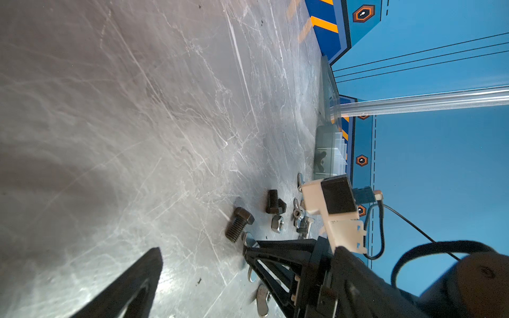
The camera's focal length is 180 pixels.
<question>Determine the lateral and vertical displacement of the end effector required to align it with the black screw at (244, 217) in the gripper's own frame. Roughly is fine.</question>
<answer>2mm to the left / 60mm down.</answer>
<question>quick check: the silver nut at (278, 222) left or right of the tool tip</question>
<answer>Right.</answer>
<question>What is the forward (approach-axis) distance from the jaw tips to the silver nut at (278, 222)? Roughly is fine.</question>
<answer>153mm.</answer>
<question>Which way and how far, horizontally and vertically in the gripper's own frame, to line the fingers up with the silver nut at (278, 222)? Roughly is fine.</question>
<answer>52mm to the right / 134mm down.</answer>
